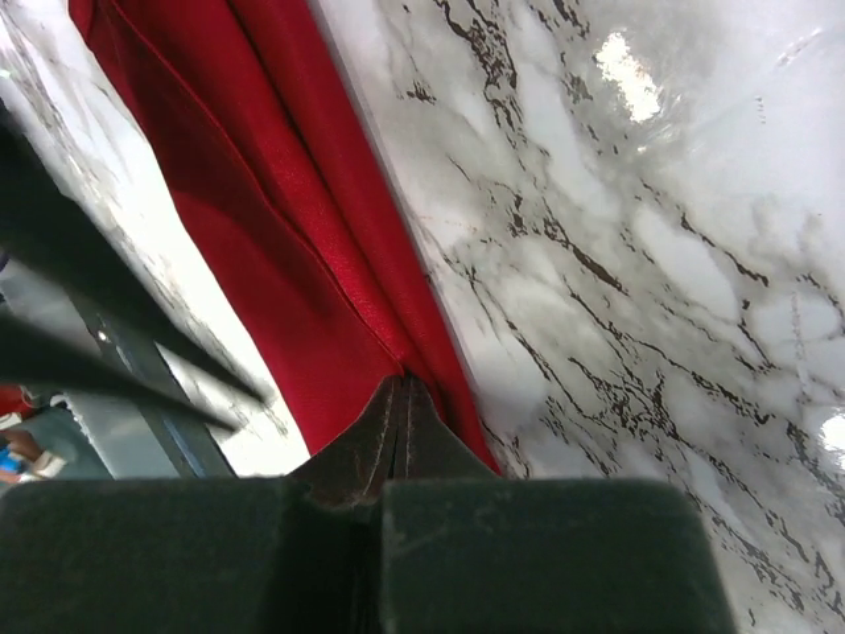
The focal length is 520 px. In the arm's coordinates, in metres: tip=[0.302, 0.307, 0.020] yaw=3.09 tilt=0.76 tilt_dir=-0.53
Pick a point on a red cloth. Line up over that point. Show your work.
Red cloth: pixel (233, 91)
Spot straight below the gripper: (421, 376)
Offset right in the image: about -0.060 m
Offset up in the image: about 0.075 m
Image right, in the arm's axes = (cos(yaw), sin(yaw)) = (cos(3.09), sin(3.09)) = (-0.999, 0.052)
Image up, in the arm's axes = (-sin(yaw), cos(yaw)) = (-0.052, -0.999)
Move = offset right * image right + offset up * image up = -0.060 * (-0.999, 0.052) + 0.075 * (-0.052, -0.999) = (0.056, -0.078) m
New position = tip + move = (0.302, 0.307) + (0.056, -0.078) = (0.358, 0.229) m
Length of the move = sqrt(0.056^2 + (-0.078)^2) = 0.096 m
Lined up to begin with (within 0.02 m)? 0.096 >= 0.02, so no
